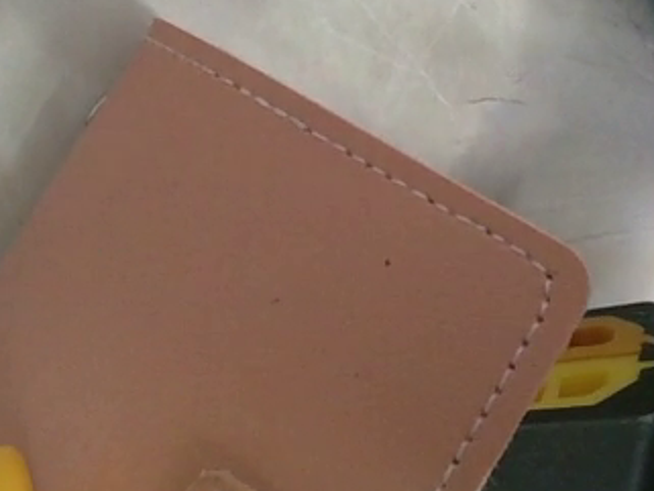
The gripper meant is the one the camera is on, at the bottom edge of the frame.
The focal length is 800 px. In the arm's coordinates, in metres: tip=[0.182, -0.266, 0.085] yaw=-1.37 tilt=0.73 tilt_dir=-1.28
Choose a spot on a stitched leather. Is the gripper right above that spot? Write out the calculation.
Stitched leather: pixel (241, 367)
Going straight down, the gripper lands at: (157, 276)
Error right in the image ≈ -0.012 m (as if seen from straight overhead; perspective puts the point's pixel right of the landing spot)
Error up in the image ≈ 0.013 m (as if seen from straight overhead; perspective puts the point's pixel below the landing spot)
Image right, in the arm's axes = (cos(yaw), sin(yaw)) = (cos(-1.37), sin(-1.37)) = (0.199, -0.980)
Image up, in the arm's axes = (-sin(yaw), cos(yaw)) = (0.980, 0.199)
Move = error right × image right + error up × image up = -0.012 × (0.199, -0.980) + 0.013 × (0.980, 0.199) = (0.010, 0.014) m
New position = tip + move = (0.182, -0.266) + (0.010, 0.014) = (0.192, -0.252) m
Length of the move = √(0.010² + 0.014²) = 0.017 m
Lined up (within 0.02 m)? 0.017 < 0.02, so yes
